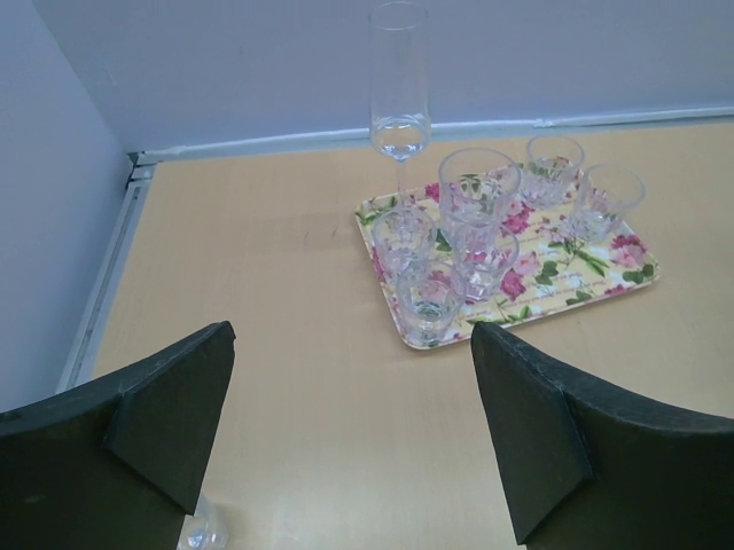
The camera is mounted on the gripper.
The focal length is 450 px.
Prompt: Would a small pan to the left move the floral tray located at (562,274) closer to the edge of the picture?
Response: yes

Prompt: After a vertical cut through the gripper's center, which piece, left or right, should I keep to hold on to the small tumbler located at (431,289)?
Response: right

